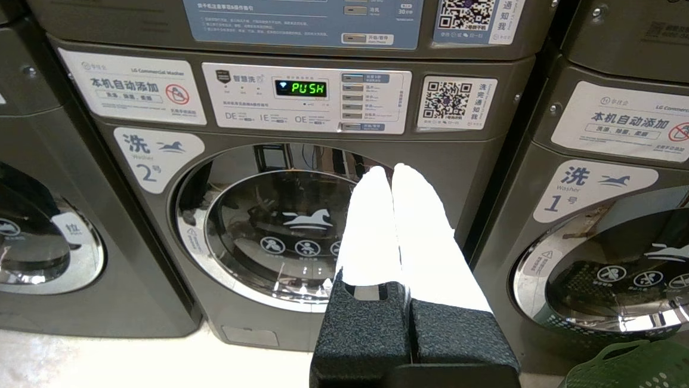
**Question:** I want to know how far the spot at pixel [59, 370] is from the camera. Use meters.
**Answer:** About 1.189 m.

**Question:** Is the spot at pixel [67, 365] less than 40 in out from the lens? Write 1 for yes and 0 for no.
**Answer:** 0

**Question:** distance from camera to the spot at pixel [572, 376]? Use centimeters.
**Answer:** About 85.2 cm.

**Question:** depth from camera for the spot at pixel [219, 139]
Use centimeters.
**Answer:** About 61.2 cm.

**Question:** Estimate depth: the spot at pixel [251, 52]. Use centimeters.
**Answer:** About 50.5 cm.

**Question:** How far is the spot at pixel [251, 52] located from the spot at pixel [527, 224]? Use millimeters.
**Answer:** About 550 mm.

